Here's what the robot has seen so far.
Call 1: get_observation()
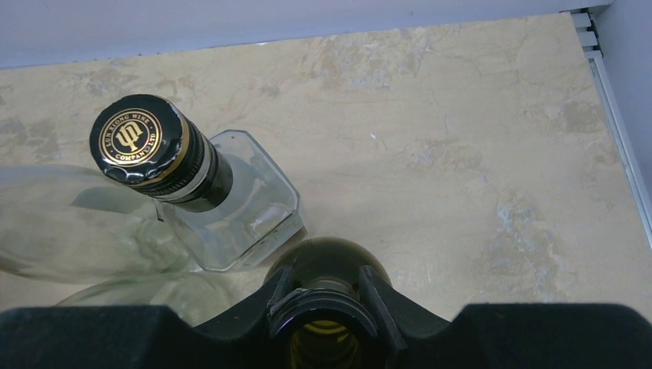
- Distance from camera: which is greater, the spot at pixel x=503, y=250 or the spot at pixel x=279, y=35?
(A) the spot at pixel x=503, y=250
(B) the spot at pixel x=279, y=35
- (B)
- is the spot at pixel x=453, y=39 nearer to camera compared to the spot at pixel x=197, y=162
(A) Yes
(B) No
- (B)
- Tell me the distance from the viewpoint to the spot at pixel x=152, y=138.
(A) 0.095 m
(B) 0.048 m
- (A)
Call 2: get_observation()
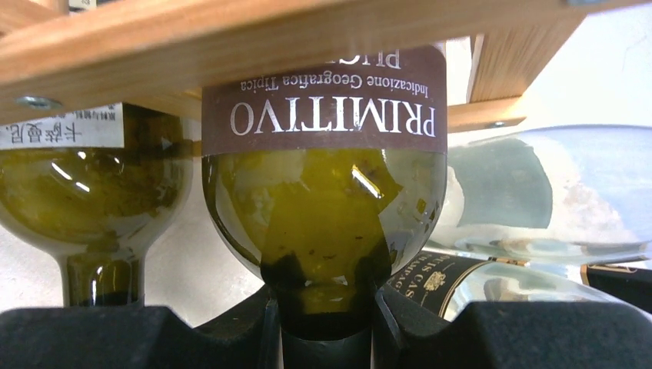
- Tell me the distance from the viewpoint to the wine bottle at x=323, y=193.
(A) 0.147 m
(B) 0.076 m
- (B)
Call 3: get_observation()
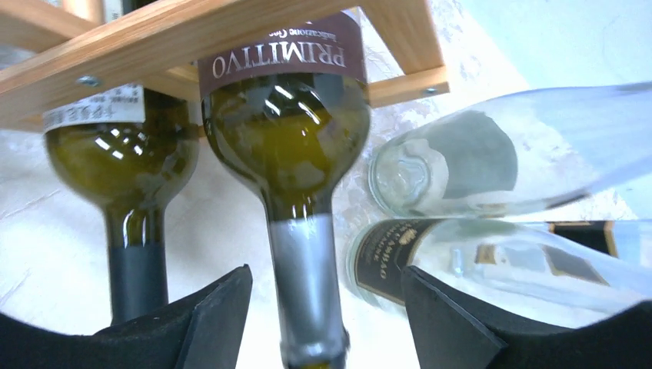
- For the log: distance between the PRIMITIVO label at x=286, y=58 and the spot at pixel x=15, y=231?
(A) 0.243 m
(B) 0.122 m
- (A)
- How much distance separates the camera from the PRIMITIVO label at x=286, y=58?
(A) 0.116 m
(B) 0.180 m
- (A)
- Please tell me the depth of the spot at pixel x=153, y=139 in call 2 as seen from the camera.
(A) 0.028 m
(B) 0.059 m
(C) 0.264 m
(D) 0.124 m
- (D)
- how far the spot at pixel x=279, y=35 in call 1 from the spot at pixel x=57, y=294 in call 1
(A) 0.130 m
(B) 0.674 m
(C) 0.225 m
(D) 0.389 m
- (D)
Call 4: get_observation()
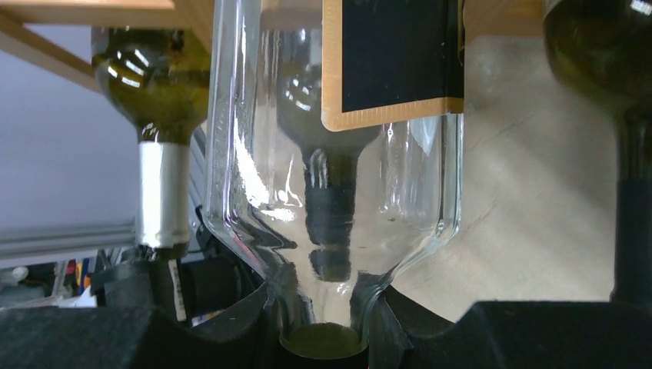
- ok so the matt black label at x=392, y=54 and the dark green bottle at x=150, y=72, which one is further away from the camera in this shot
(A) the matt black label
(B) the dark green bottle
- (B)
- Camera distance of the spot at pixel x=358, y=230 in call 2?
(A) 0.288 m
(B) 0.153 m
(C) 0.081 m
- (C)
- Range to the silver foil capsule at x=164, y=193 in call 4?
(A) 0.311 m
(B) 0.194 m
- (B)
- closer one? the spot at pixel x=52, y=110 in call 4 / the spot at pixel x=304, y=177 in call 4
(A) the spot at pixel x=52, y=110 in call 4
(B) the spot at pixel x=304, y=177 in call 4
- (B)
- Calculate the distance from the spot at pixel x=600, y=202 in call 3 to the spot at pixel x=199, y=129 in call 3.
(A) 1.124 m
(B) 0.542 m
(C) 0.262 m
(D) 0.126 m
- (B)
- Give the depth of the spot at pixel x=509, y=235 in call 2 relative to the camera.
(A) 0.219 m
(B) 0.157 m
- (A)
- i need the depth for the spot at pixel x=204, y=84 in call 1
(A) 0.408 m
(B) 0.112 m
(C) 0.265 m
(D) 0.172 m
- (A)
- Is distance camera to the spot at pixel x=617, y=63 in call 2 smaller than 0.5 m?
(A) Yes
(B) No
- (A)
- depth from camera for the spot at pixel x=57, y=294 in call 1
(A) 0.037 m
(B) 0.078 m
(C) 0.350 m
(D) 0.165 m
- (C)
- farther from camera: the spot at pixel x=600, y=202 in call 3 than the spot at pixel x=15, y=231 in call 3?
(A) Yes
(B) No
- (A)
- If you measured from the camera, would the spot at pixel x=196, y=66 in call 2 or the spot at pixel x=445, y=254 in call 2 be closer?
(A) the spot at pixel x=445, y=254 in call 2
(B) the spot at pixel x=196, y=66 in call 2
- (B)
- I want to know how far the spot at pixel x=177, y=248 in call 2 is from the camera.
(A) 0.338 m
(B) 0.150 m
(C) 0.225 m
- (C)
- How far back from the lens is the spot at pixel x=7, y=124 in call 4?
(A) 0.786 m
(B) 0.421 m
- (B)
